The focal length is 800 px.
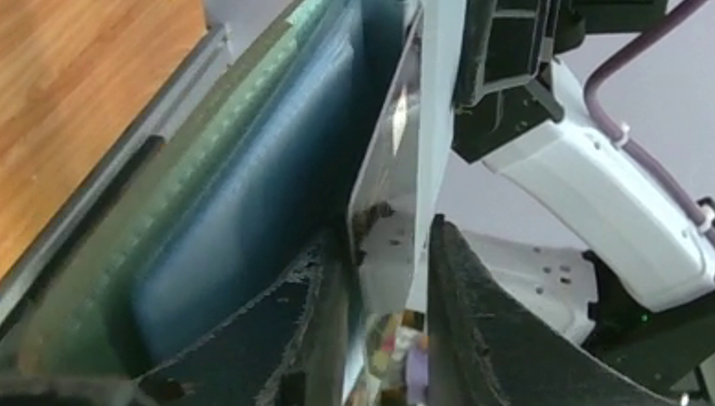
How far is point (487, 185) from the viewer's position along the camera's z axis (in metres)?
0.847

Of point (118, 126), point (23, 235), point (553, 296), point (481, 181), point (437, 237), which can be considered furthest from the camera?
point (481, 181)

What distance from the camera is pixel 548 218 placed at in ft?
2.828

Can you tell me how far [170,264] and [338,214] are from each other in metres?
0.042

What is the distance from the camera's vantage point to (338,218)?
14.5cm

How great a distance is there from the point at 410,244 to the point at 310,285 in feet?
0.149

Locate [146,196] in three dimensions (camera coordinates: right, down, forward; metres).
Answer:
(-0.029, -0.001, 0.112)

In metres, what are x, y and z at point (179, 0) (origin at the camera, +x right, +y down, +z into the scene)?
(-0.151, -0.172, 0.673)

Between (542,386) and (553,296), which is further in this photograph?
(553,296)

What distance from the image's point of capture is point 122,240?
0.355 feet

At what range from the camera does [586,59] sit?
745 millimetres

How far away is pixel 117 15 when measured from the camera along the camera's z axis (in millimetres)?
559

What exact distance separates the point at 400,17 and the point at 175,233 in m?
0.055

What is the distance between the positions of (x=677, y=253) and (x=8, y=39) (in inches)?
15.76

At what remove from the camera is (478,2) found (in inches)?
8.57

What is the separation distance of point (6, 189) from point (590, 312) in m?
0.362

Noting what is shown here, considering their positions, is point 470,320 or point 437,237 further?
point 437,237

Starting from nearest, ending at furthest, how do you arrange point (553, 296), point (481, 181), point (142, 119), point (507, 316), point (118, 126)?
point (507, 316), point (553, 296), point (118, 126), point (142, 119), point (481, 181)

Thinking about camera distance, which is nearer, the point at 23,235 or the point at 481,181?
the point at 23,235

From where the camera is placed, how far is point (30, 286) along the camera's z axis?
470 mm

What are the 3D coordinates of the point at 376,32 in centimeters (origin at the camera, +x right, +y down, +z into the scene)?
(0.4, -3.0, 13.9)

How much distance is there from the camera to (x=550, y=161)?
0.431 metres

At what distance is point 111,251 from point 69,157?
424mm
